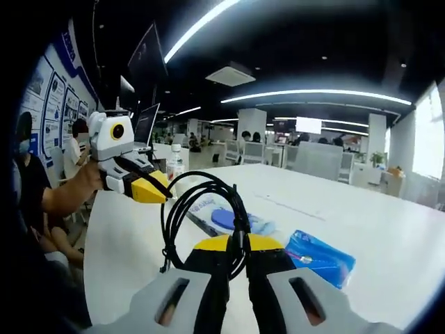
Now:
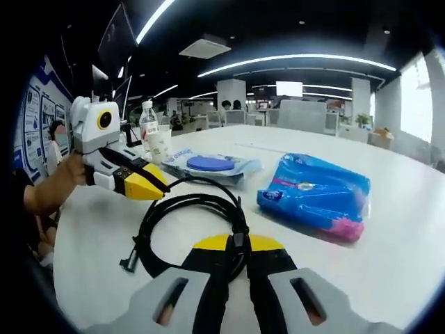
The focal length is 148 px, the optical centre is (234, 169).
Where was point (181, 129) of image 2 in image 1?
[198, 152]
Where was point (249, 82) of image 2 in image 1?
[270, 113]
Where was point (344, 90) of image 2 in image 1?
[361, 126]
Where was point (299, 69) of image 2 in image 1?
[319, 104]
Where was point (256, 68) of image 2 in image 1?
[278, 100]
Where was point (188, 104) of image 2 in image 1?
[208, 127]
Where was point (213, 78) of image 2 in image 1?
[236, 106]
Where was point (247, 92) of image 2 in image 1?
[267, 123]
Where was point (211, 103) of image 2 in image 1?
[231, 129]
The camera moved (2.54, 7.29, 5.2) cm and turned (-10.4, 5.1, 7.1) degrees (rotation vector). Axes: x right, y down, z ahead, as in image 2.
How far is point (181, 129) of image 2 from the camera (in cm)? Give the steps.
In image 1: (198, 152)
Lens distortion: too large to triangulate
Depth: about 470.3 cm
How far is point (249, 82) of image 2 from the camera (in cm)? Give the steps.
In image 1: (270, 113)
Lens distortion: too large to triangulate
Depth: about 450.7 cm
